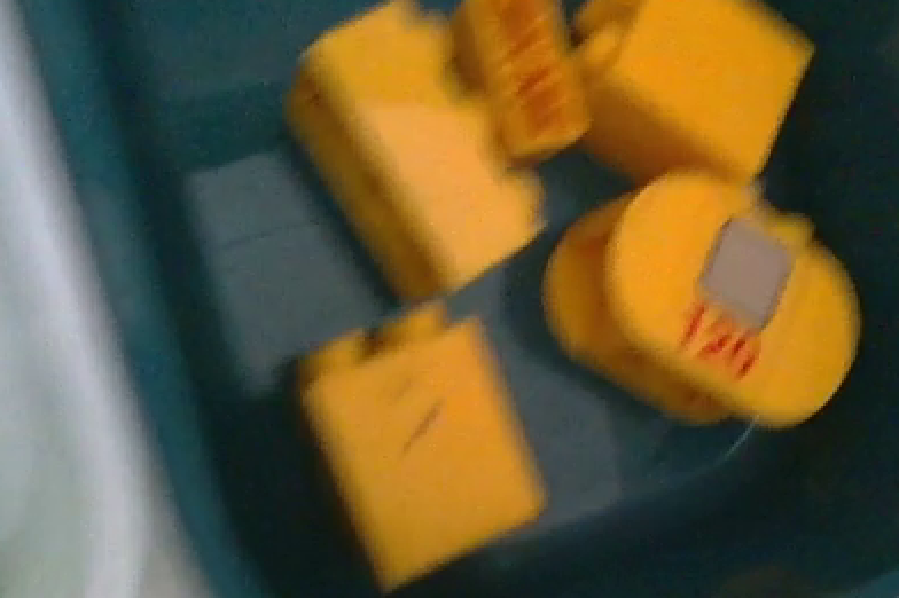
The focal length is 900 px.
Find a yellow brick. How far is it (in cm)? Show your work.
Pixel: (691, 67)
Opposite edges: (577, 21), (780, 122)
Apparent size = sqrt((780 - 577)**2 + (122 - 21)**2) = 227 px
Physical size ~ 4.8 cm
Depth = focal length * physical size / apparent size = 900 * 4.8 / 227 = 19.0 cm
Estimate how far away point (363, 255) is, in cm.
18.6
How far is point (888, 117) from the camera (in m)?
0.20
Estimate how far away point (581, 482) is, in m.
0.21
